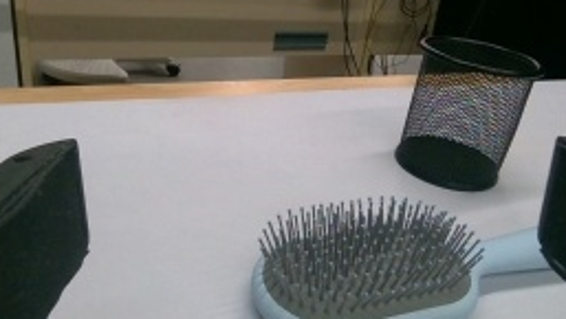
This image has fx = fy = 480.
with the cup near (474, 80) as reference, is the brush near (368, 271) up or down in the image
Down
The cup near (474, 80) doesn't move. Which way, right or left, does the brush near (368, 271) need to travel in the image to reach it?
Right
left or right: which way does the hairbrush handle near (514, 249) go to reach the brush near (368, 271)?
Left
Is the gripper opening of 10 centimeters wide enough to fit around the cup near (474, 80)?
Yes
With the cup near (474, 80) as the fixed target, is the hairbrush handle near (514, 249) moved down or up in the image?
Up
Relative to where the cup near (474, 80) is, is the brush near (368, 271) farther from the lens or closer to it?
Closer
